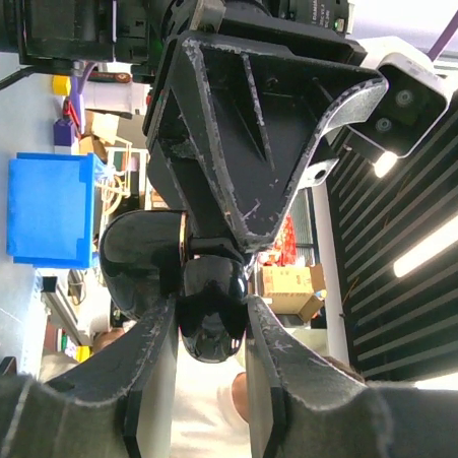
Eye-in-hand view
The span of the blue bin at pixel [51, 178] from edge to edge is 11.5cm.
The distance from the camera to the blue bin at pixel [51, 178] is 57.8cm.
